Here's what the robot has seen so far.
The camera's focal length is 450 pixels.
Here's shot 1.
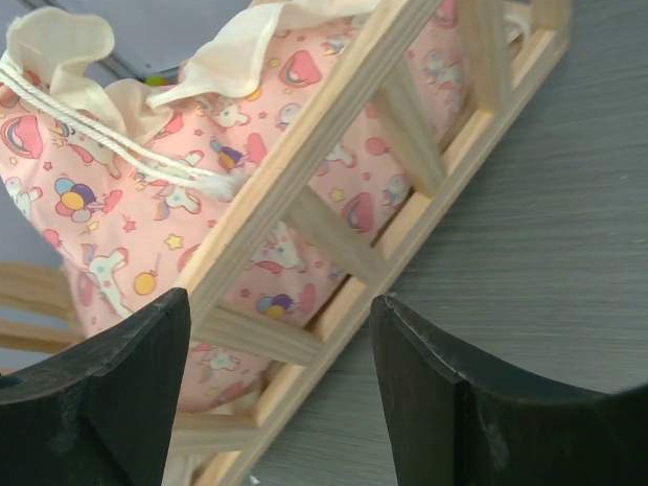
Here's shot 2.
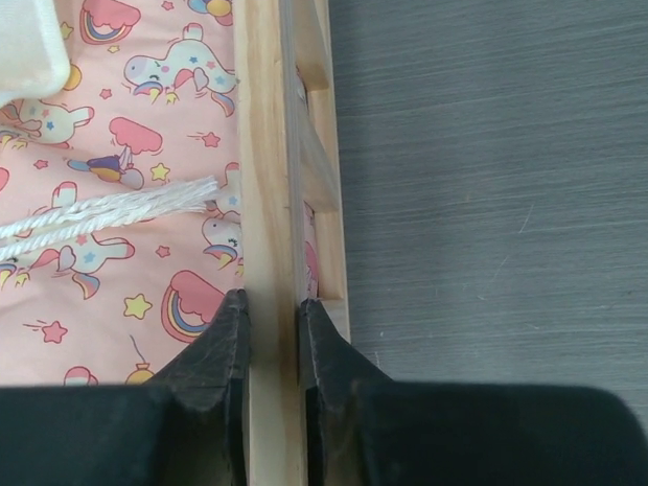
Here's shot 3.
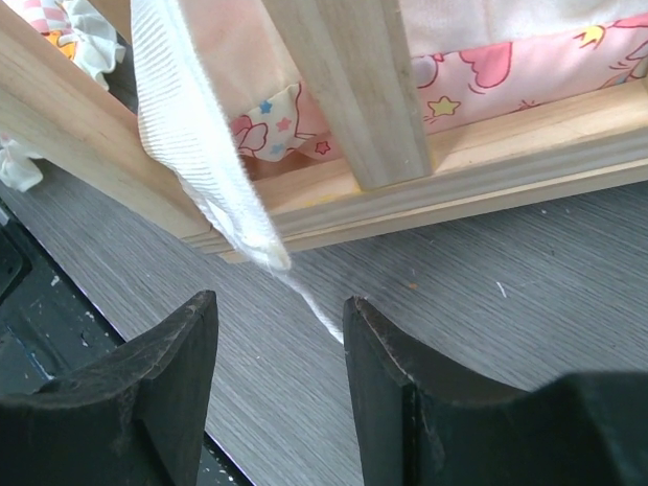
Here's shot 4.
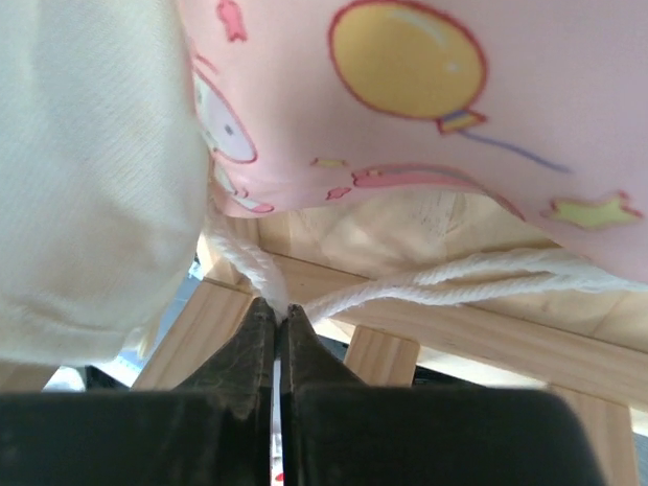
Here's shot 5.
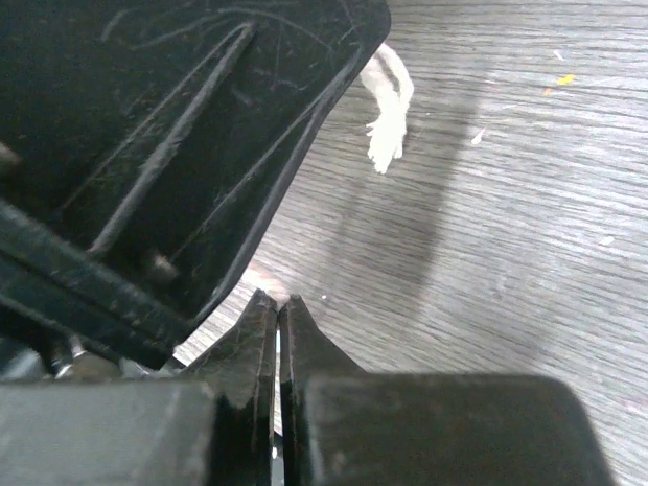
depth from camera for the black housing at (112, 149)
2.7 inches.

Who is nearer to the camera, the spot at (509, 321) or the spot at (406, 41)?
The spot at (509, 321).

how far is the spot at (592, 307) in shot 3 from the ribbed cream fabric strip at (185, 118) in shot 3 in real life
8.9 inches.

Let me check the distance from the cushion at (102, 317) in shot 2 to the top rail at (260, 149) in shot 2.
4.1 inches.

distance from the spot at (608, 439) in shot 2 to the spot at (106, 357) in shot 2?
7.3 inches.

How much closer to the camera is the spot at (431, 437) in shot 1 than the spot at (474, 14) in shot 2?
13.9 inches.

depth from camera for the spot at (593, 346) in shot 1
16.4 inches.

